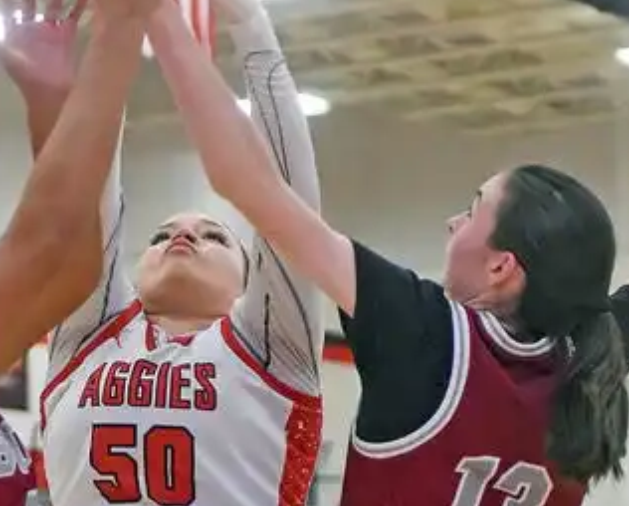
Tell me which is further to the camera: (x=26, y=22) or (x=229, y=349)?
(x=229, y=349)

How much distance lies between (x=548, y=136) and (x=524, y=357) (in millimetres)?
22436

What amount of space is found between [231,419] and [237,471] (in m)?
0.10

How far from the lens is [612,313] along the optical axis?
4.11m

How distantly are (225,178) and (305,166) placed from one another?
591 mm

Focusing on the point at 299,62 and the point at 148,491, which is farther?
the point at 299,62

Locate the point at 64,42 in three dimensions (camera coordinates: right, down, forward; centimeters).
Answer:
(-42, -36, 374)

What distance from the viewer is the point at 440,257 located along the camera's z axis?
26314 millimetres

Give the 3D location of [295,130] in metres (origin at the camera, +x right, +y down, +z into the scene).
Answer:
(-0.04, -0.24, 4.37)

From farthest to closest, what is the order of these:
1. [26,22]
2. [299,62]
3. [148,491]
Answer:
[299,62] > [148,491] > [26,22]

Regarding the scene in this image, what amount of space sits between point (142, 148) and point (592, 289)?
20834 mm

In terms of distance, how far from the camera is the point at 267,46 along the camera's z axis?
4.39 meters

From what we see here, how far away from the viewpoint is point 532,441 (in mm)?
3858

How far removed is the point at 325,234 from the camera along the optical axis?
3.83 meters

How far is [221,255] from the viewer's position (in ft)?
15.8

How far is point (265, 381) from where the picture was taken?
4.51 meters

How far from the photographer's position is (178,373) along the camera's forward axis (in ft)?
14.7

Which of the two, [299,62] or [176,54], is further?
[299,62]

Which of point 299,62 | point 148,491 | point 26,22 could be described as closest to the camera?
point 26,22

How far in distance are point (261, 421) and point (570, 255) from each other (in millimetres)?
885

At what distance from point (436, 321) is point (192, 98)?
1.88ft

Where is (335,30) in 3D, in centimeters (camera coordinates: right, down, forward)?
(21, -227, 2273)

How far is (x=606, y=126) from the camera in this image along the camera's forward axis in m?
26.0
